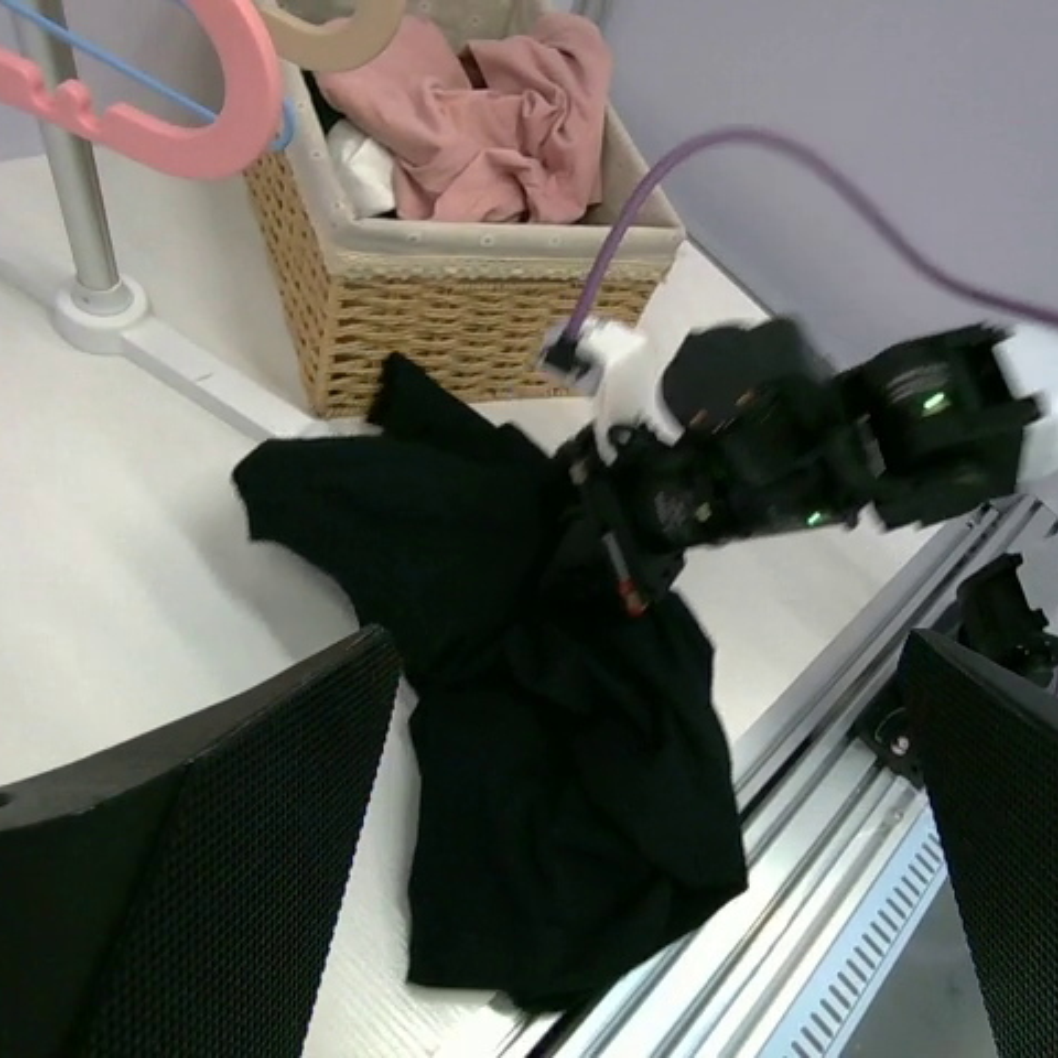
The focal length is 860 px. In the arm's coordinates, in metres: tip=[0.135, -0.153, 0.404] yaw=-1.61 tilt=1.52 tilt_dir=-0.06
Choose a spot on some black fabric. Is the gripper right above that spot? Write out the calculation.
Black fabric: pixel (578, 810)
Where the gripper would land: (370, 997)
Gap right in the image: about 0.087 m
Gap up in the image: about 0.091 m
Image right, in the arm's axes = (cos(yaw), sin(yaw)) = (cos(-1.61), sin(-1.61)) = (-0.039, -0.999)
Image up, in the arm's axes = (-sin(yaw), cos(yaw)) = (0.999, -0.039)
Move = gap right * image right + gap up * image up = 0.087 * (-0.039, -0.999) + 0.091 * (0.999, -0.039) = (0.088, -0.090) m
Target = tip + move = (0.135, -0.153) + (0.088, -0.090) = (0.223, -0.243) m
Length of the move = sqrt(0.088^2 + (-0.090)^2) = 0.126 m
Lined up (within 0.02 m)? 0.126 >= 0.02, so no
